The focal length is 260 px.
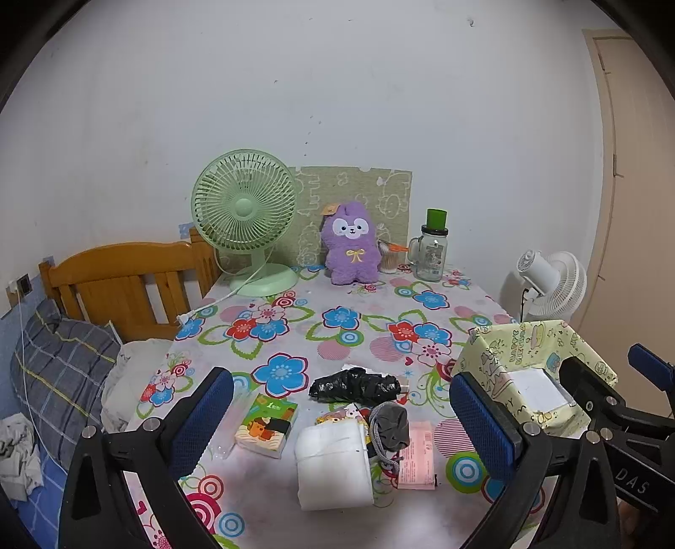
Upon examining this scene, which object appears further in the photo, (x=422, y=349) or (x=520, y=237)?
(x=520, y=237)

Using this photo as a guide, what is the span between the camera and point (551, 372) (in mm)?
310

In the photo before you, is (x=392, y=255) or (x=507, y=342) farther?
(x=392, y=255)

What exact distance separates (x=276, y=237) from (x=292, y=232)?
0.654 feet

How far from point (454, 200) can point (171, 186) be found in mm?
857

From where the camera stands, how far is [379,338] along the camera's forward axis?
1.467 ft

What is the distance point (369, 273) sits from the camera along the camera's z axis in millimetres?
641

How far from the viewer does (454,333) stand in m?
0.455

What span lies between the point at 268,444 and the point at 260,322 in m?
0.285

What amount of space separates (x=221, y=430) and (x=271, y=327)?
0.237 metres

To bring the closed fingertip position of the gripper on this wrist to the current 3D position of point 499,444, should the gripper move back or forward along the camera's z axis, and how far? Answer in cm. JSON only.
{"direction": "back", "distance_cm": 7.1}

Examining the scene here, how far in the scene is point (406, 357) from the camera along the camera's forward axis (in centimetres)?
40.0

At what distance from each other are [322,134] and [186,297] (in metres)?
0.646

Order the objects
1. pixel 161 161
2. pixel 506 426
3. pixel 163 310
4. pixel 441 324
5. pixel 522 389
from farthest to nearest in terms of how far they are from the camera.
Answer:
1. pixel 163 310
2. pixel 161 161
3. pixel 441 324
4. pixel 522 389
5. pixel 506 426

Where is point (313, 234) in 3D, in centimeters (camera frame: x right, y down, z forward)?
(-7.6, -17.4, 72.5)

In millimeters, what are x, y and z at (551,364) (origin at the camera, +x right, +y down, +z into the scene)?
(347, 113, 311)

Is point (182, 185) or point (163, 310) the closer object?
point (182, 185)

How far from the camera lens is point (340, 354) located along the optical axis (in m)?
0.407

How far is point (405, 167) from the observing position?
663mm

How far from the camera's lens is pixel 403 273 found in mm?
709

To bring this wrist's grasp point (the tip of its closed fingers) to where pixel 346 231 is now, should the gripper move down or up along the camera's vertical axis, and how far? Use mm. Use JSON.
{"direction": "up", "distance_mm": 193}

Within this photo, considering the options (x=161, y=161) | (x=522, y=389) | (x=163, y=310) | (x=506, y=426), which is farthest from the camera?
(x=163, y=310)

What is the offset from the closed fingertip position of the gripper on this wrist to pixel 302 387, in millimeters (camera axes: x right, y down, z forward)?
(-52, 92, 212)

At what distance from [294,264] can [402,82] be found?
640 millimetres

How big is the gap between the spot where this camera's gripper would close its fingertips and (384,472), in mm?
187

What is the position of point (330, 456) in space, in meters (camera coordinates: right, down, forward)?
(-0.009, 0.148, 0.206)

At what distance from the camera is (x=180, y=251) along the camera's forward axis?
64.4 cm
